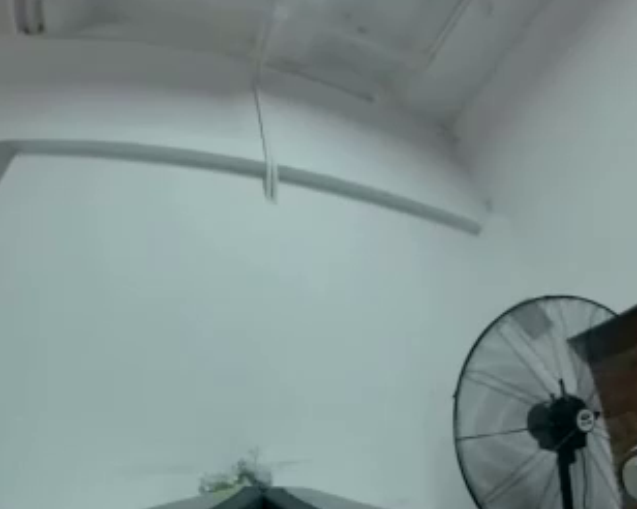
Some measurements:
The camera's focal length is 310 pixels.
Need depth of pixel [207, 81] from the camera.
Approximately 1.559 meters

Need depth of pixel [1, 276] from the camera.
Approximately 0.635 meters

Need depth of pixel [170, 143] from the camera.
Approximately 1.152 meters

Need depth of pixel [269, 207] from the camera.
Approximately 1.217 meters

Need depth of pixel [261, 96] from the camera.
Approximately 1.631 meters

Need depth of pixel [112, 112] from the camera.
Approximately 1.161 meters

